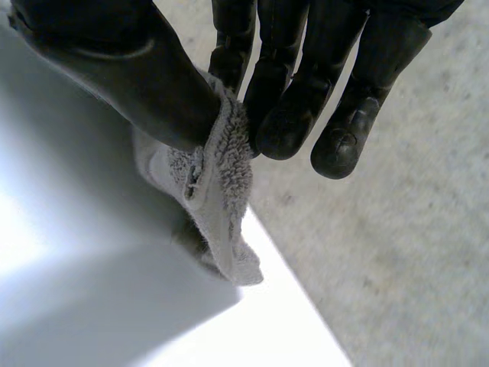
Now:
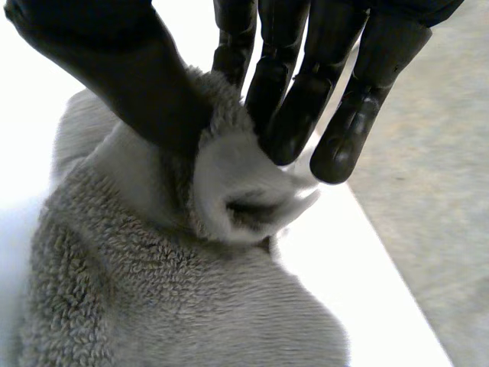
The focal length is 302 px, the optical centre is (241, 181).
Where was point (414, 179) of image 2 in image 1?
[200, 38]
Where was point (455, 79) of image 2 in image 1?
out of view
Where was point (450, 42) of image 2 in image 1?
out of view
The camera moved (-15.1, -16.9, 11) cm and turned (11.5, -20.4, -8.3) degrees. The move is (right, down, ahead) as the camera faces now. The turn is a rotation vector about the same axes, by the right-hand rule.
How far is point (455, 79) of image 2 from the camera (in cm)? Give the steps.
Match in image 1: out of view, so can't triangulate
Estimated depth ≈ 59.2 cm
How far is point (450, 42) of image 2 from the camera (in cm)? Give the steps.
Match in image 1: out of view, so can't triangulate
Estimated depth ≈ 61.8 cm
